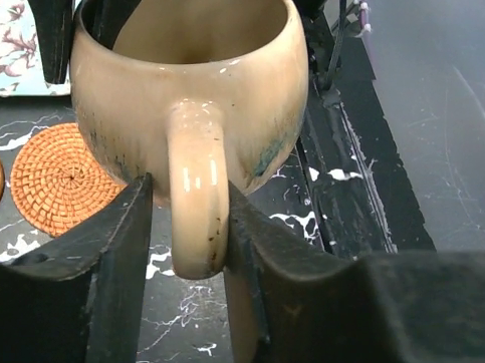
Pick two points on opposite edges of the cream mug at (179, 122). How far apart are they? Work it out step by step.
Physical span: about 8.6 cm
Endpoints: (78, 122), (301, 122)
Span in pixels = 301 - 78 = 223 px
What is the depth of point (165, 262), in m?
0.346
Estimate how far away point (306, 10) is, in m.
0.475
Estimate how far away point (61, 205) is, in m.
0.342
